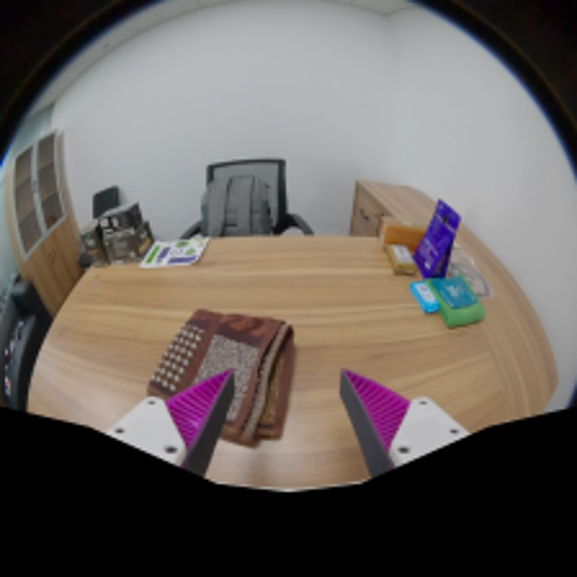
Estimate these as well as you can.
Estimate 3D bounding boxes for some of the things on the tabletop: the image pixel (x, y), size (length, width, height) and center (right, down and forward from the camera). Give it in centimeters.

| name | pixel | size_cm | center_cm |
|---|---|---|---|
| brown folded cloth | [258, 351] | [18.9, 17.8, 5.4] | [-8.7, 12.2, 29.6] |

